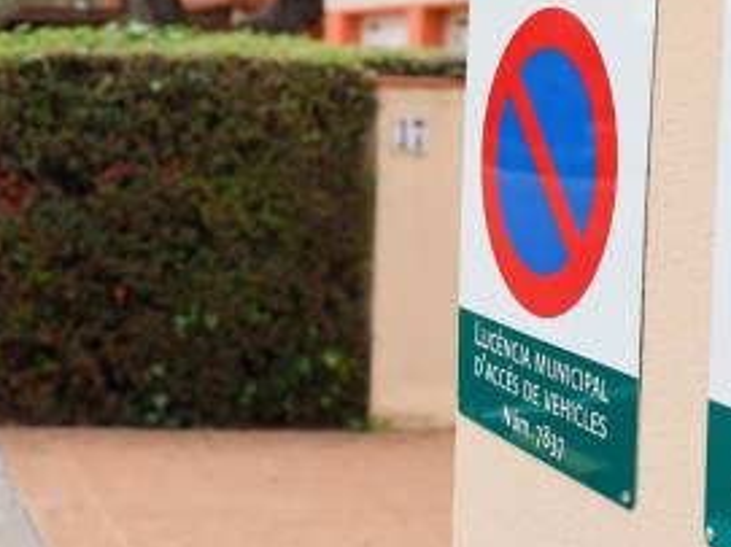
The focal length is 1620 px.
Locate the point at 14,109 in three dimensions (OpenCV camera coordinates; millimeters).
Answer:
(-1520, -714, 6991)

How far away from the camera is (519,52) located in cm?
250

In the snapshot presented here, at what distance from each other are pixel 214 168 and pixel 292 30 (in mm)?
10038

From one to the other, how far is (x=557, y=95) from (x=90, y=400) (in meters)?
5.31

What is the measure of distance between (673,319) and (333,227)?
5.29 meters

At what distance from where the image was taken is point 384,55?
764 cm

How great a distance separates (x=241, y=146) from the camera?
7.17 m

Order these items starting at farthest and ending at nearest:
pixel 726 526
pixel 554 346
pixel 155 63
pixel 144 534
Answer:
pixel 155 63
pixel 144 534
pixel 554 346
pixel 726 526

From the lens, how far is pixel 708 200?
6.58 ft

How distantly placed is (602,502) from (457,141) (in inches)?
210

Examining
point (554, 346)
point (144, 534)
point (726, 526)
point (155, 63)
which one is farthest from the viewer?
point (155, 63)

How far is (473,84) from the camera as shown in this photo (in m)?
2.69

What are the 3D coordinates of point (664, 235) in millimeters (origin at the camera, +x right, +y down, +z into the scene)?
(388, -49, 2100)

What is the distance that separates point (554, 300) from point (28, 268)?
5.07 metres

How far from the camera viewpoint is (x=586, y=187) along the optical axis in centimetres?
229

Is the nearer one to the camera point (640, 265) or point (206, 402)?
point (640, 265)

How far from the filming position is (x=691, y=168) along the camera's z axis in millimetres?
2040

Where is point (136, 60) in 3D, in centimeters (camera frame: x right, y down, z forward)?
(-100, -93, 705)

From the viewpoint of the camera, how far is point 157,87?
278 inches

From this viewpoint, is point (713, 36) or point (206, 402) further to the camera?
point (206, 402)

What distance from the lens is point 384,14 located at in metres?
26.1

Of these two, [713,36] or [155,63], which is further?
[155,63]

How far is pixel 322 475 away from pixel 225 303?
101 cm
